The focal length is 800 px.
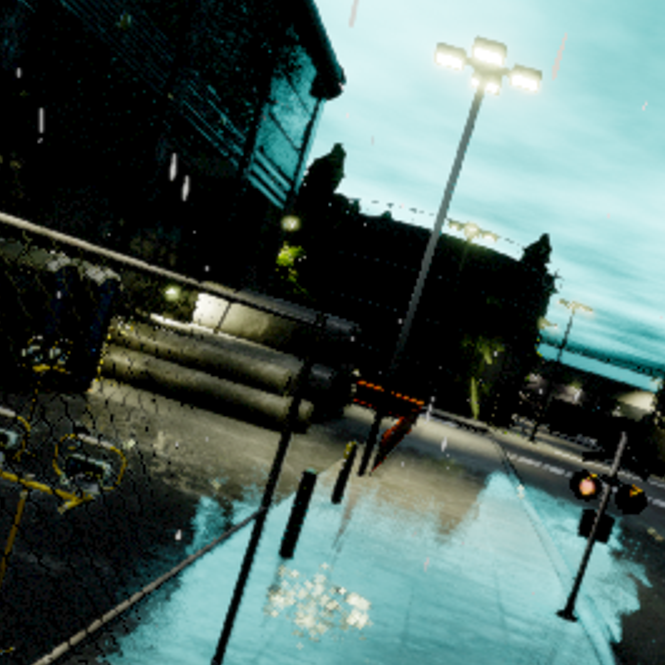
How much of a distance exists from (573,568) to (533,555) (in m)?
1.52

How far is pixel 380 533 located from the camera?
13323 mm

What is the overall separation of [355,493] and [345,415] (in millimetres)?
17387

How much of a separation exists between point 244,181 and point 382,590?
24659 mm

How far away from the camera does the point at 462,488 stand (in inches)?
848

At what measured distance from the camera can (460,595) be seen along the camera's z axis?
1090 cm

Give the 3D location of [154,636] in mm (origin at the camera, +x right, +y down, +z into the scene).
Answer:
(-1532, 2692, 6959)

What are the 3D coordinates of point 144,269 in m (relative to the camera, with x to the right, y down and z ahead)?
(-0.66, -0.20, 2.97)

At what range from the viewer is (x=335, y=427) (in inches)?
1103

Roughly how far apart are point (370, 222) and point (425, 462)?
123ft

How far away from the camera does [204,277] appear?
32.0 metres

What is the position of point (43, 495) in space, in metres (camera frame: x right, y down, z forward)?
(-3.71, 2.19, 10.64)

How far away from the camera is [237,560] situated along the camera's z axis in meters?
9.69

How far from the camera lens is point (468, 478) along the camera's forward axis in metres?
24.0

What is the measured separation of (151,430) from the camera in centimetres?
1744

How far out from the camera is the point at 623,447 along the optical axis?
11.3 metres

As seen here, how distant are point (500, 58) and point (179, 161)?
12.4 metres
